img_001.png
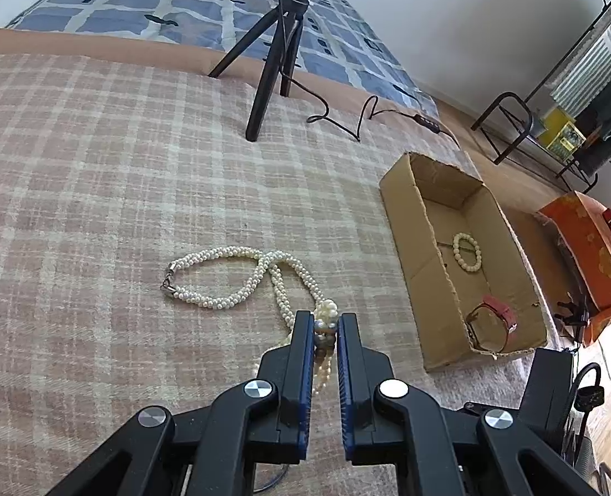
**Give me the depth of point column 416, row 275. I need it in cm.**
Point column 416, row 275 appears at a camera distance of 34.1 cm.

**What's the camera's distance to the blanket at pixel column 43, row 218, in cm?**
The distance from the camera to the blanket at pixel column 43, row 218 comes out to 22.3 cm.

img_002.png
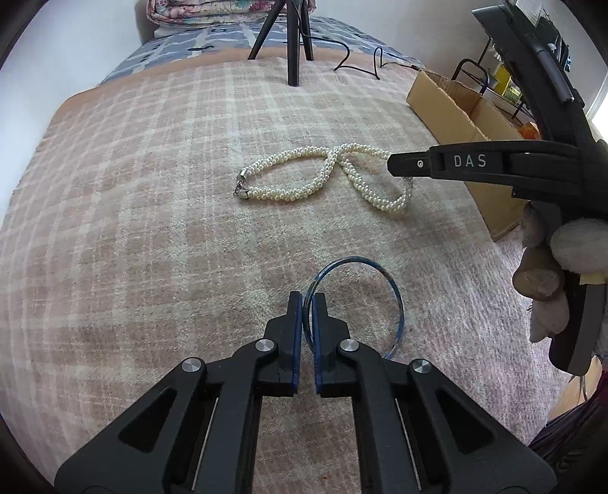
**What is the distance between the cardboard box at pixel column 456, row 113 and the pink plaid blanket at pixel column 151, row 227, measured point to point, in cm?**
Measured in 3D, the distance from the cardboard box at pixel column 456, row 113 to the pink plaid blanket at pixel column 151, row 227 is 32.4 cm.

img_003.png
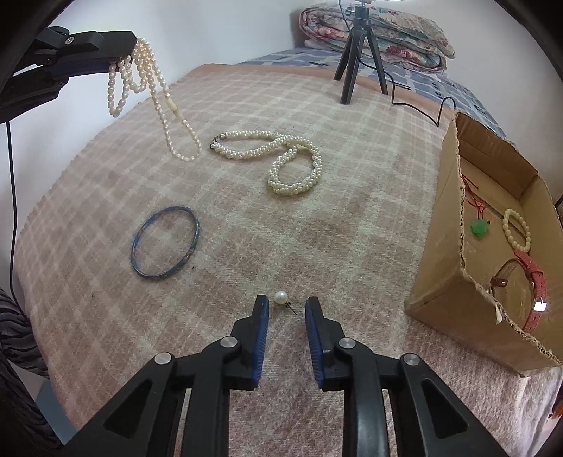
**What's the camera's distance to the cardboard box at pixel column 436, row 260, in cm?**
The camera is separated from the cardboard box at pixel column 436, row 260 by 10.1 cm.

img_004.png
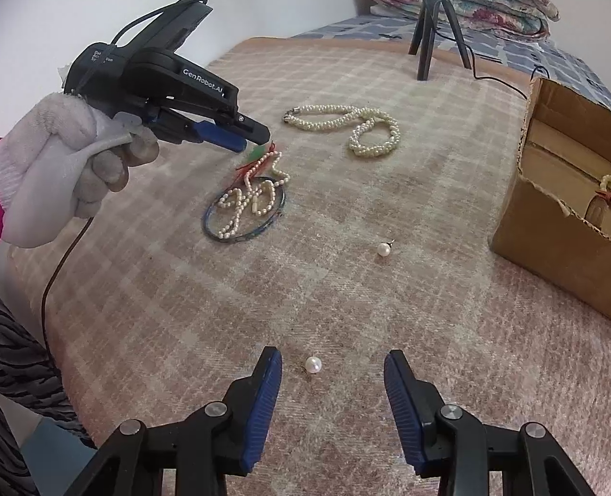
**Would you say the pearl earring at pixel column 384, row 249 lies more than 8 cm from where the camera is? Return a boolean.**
True

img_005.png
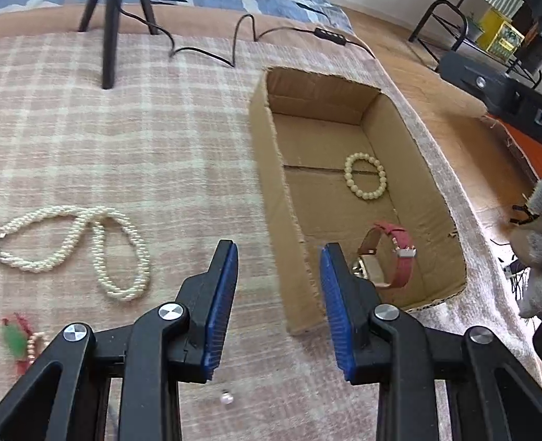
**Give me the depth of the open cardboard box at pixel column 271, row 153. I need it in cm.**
The open cardboard box at pixel column 271, row 153 appears at a camera distance of 27.1 cm.

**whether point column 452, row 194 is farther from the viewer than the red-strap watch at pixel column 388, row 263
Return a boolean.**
True

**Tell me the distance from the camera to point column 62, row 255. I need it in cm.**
Point column 62, row 255 sits 21.0 cm from the camera.

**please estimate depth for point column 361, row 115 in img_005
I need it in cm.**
The z-distance from the camera to point column 361, row 115 in img_005 is 39.3 cm.

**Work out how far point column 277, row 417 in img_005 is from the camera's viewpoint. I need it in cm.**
The depth at point column 277, row 417 in img_005 is 21.5 cm.

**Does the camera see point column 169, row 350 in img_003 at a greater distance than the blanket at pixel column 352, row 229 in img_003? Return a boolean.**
False

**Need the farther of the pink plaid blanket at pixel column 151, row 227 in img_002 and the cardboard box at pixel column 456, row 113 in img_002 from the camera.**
Of the pair the pink plaid blanket at pixel column 151, row 227 in img_002 and the cardboard box at pixel column 456, row 113 in img_002, the one farther out is the cardboard box.

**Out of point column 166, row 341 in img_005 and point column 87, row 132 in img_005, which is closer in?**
Between point column 166, row 341 in img_005 and point column 87, row 132 in img_005, the one closer to the camera is point column 166, row 341 in img_005.

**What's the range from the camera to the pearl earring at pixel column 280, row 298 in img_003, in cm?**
Seen from the camera, the pearl earring at pixel column 280, row 298 in img_003 lies at a depth of 13.1 cm.

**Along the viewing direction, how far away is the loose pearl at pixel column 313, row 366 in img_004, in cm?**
The picture puts the loose pearl at pixel column 313, row 366 in img_004 at a depth of 14.6 cm.

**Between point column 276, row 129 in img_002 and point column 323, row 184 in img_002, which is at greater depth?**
Between point column 276, row 129 in img_002 and point column 323, row 184 in img_002, the object deeper in the scene is point column 276, row 129 in img_002.

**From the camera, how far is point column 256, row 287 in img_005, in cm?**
The depth at point column 256, row 287 in img_005 is 26.2 cm.

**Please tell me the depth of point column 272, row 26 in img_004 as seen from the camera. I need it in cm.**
The distance from the camera to point column 272, row 26 in img_004 is 67.8 cm.

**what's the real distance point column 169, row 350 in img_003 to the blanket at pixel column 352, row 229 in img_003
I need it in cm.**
The blanket at pixel column 352, row 229 in img_003 lies at a distance from point column 169, row 350 in img_003 of about 15.6 cm.

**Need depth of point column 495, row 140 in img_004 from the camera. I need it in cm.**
The distance from the camera to point column 495, row 140 in img_004 comes out to 24.2 cm.

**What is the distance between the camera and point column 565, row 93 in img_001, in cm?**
The distance from the camera to point column 565, row 93 in img_001 is 145.3 cm.

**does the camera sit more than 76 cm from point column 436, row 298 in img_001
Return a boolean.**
False

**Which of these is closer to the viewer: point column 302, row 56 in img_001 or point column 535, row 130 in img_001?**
From the camera's viewpoint, the closer of point column 302, row 56 in img_001 and point column 535, row 130 in img_001 is point column 302, row 56 in img_001.

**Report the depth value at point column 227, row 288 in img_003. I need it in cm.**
Looking through the camera, point column 227, row 288 in img_003 is about 13.8 cm away.

